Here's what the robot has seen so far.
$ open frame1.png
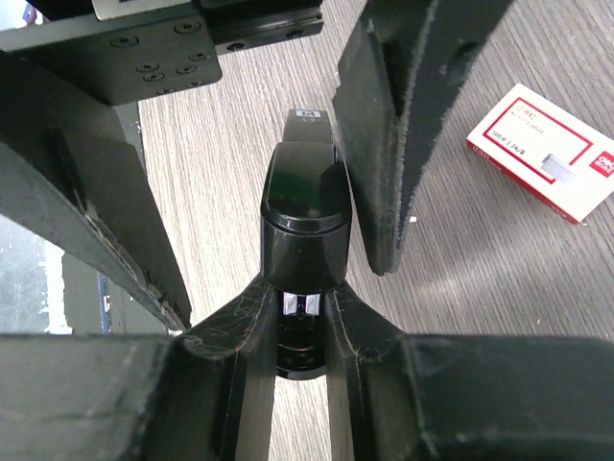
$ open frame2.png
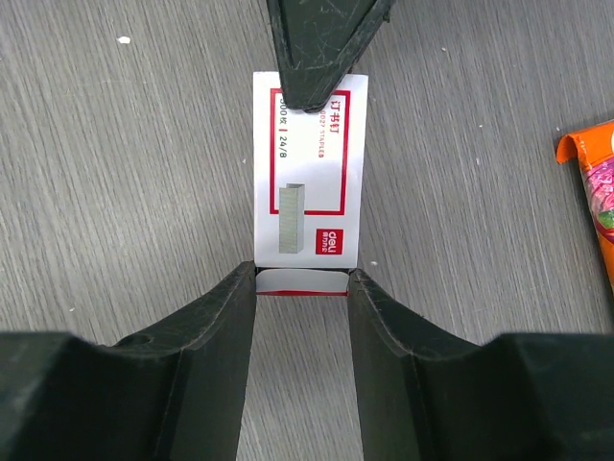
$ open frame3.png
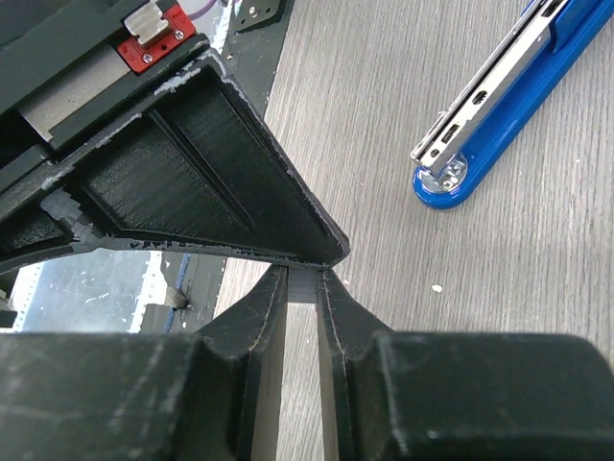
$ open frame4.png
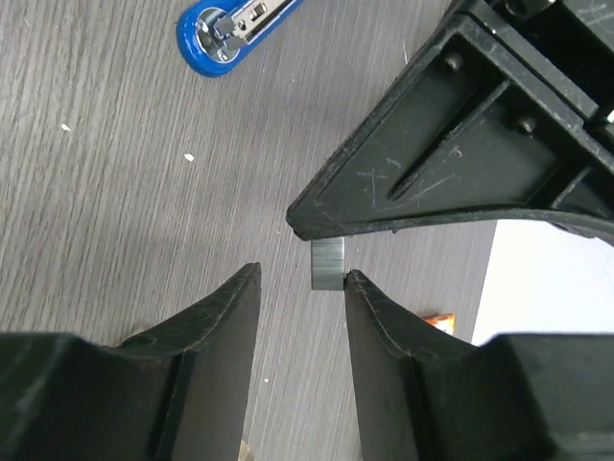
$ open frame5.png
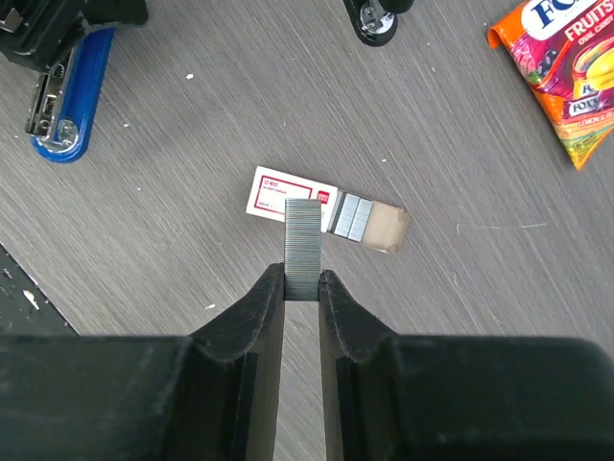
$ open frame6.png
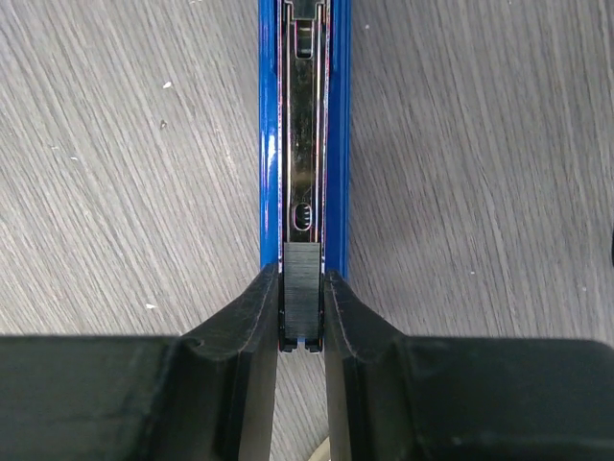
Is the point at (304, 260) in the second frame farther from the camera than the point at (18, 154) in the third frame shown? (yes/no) yes
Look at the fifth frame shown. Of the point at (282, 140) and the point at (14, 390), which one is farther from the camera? the point at (282, 140)
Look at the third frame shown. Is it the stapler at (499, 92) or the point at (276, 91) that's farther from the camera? the point at (276, 91)
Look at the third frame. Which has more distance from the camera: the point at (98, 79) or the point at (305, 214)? the point at (305, 214)
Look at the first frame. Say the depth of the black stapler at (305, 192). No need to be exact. 11 cm
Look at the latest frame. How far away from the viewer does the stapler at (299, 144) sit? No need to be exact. 12 cm
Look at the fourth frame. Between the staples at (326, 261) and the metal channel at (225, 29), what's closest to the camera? the staples
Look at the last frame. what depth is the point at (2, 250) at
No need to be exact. 16 cm
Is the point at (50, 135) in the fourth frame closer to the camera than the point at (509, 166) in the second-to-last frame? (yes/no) yes
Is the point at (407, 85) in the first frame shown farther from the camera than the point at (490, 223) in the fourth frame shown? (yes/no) no
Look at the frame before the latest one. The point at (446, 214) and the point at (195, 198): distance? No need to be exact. 22 cm
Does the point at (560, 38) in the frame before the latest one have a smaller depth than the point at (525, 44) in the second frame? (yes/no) no
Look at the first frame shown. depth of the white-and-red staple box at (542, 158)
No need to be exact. 19 cm
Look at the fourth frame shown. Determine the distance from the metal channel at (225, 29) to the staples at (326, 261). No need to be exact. 13 cm
